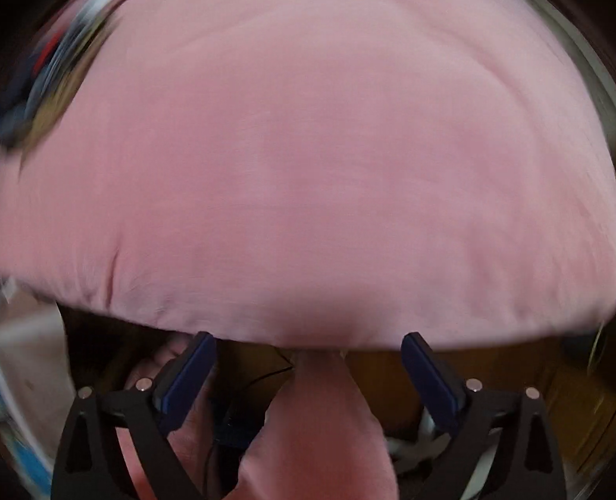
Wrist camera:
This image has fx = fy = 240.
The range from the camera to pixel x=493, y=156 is 14.5 cm.
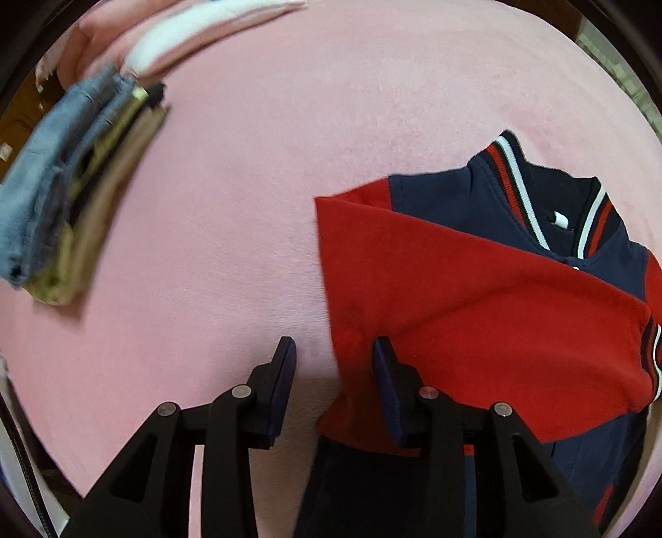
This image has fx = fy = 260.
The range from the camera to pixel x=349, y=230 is 12.4 cm.
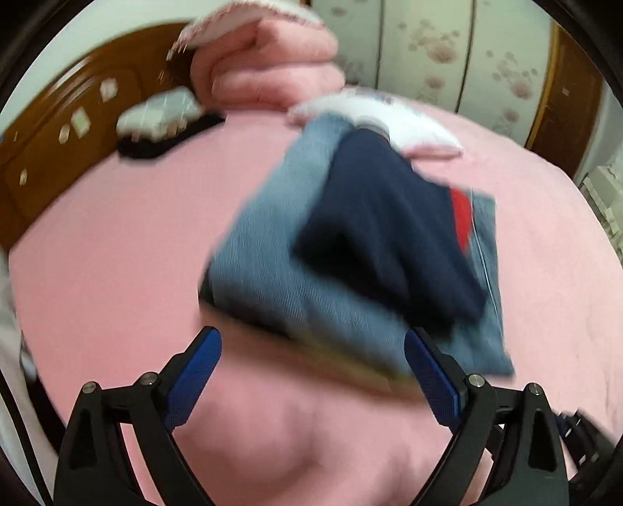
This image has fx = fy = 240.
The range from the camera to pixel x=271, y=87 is 69.2 cm.
